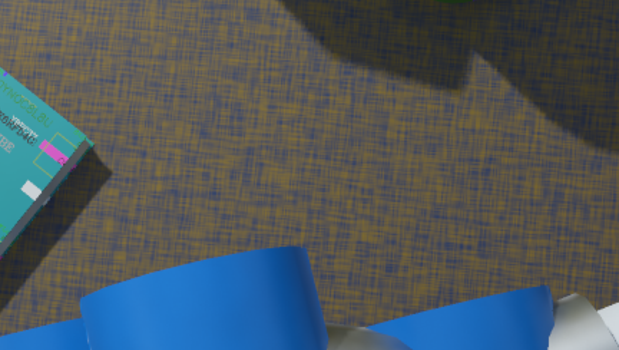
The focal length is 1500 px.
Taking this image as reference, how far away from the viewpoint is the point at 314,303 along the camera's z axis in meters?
0.645

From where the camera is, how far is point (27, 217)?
0.907m

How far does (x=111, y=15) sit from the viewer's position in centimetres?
93.4

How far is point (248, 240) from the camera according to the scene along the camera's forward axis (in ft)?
2.987
